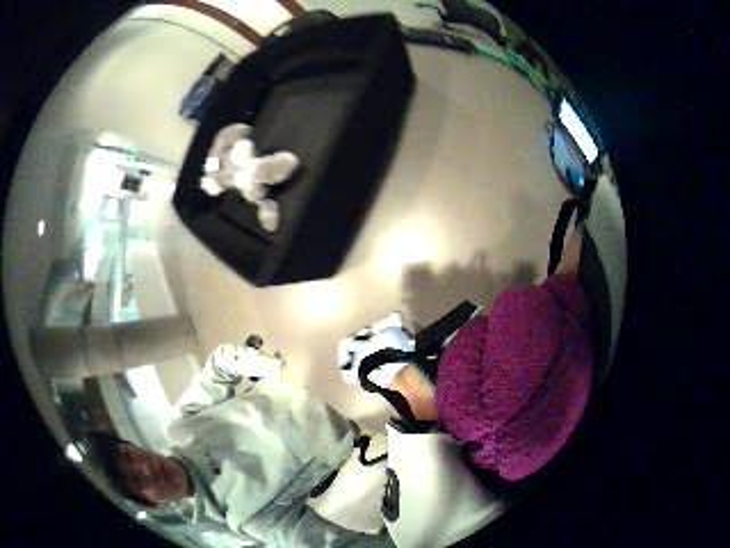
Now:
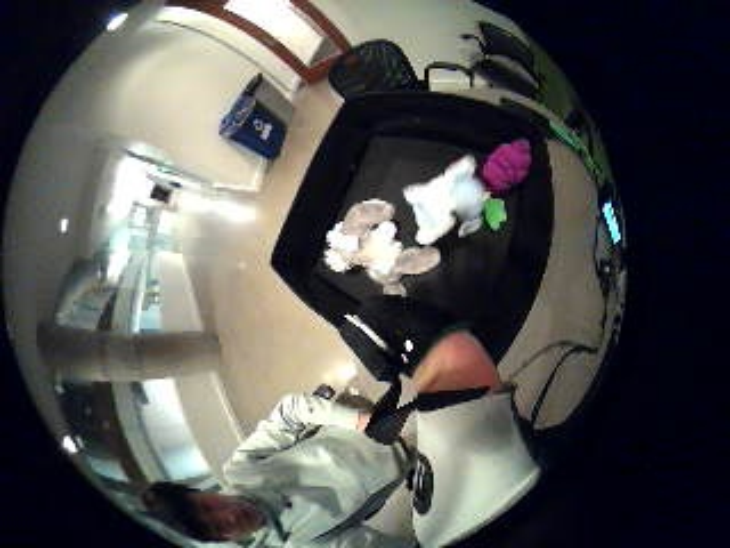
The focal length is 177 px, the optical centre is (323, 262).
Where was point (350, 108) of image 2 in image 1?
[249, 65]
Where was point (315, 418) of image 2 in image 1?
[240, 367]
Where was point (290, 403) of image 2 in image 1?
[220, 351]
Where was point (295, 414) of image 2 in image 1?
[223, 362]
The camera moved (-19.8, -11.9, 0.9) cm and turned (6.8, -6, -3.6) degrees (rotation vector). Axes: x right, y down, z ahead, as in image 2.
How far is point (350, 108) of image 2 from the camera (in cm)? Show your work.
Match in image 1: (249, 65)
Lens distortion: too large to triangulate
Depth ≈ 34.6 cm
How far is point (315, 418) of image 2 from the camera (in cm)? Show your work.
Match in image 1: (240, 367)
Lens distortion: too large to triangulate
Depth ≈ 40.7 cm
